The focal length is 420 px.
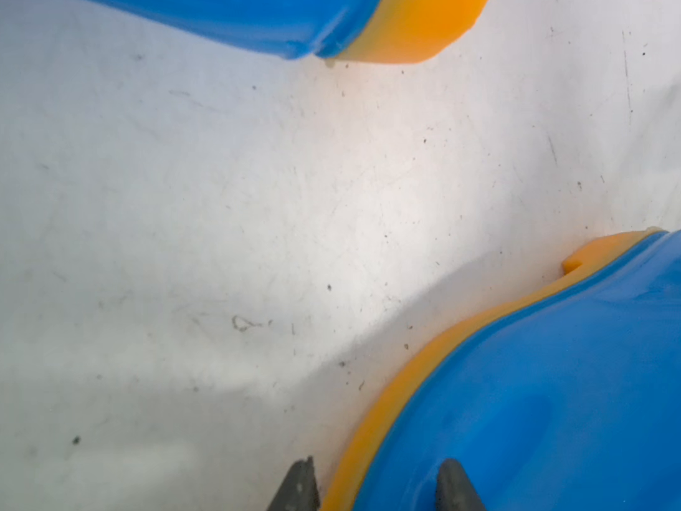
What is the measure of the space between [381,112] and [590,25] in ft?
0.59

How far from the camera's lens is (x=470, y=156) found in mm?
155

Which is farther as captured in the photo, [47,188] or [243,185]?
[243,185]

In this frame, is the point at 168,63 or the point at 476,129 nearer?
the point at 168,63

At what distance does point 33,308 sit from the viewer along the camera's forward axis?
78 mm

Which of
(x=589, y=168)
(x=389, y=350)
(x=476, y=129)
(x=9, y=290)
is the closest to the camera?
(x=9, y=290)

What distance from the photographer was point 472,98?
157mm

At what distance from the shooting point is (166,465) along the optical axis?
91 millimetres

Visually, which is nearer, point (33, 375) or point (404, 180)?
point (33, 375)

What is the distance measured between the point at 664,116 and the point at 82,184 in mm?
368

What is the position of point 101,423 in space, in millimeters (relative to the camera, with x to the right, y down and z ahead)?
(-47, 31, 85)

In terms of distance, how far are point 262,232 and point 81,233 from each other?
0.125 ft

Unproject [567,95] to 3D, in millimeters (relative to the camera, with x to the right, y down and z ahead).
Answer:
(115, -76, 206)

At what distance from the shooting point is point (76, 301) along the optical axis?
0.08m

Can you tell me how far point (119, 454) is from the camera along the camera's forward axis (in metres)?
0.09

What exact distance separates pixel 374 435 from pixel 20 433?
0.08m

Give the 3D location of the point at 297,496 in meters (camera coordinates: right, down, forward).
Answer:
(-0.008, 0.044, 0.083)

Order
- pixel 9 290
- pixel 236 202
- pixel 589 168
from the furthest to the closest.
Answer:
pixel 589 168 → pixel 236 202 → pixel 9 290

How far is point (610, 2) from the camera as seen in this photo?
248 millimetres

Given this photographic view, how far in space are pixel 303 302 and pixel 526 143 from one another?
0.13 metres

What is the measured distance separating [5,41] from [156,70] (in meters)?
0.03

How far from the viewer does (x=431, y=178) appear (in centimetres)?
14.2

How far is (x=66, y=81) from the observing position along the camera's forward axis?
0.08 meters
